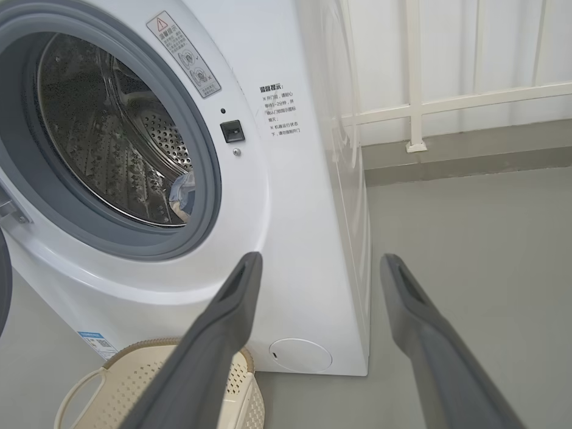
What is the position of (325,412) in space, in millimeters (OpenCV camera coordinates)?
(67, 330, 484)

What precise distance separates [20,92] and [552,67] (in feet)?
4.26

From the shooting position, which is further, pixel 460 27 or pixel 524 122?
pixel 524 122

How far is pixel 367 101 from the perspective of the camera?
99.9 cm

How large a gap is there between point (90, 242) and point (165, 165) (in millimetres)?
206

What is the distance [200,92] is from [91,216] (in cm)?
32.4

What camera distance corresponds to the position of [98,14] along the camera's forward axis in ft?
0.93

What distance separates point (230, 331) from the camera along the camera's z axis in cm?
7.2

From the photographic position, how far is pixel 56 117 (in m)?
0.48

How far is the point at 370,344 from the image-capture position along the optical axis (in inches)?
21.99

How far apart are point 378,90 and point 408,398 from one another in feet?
2.92

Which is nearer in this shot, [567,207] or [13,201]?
[13,201]

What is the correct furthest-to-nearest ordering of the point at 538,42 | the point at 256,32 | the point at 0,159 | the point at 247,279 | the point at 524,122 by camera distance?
the point at 524,122, the point at 538,42, the point at 0,159, the point at 256,32, the point at 247,279

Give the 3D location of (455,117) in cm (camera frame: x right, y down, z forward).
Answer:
(62.6, -35.7, 103.3)

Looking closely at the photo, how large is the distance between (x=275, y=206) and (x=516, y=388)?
0.47 meters

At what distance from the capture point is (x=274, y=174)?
1.025ft

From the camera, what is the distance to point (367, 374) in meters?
0.48

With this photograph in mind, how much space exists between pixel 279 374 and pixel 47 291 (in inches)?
17.55

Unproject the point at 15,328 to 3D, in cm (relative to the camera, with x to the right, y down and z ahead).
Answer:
(-74.0, 31.2, 84.2)

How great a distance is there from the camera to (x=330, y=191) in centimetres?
31.1

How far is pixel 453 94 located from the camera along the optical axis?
3.066 ft

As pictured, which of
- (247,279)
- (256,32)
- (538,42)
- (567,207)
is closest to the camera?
(247,279)

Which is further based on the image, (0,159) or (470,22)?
(470,22)
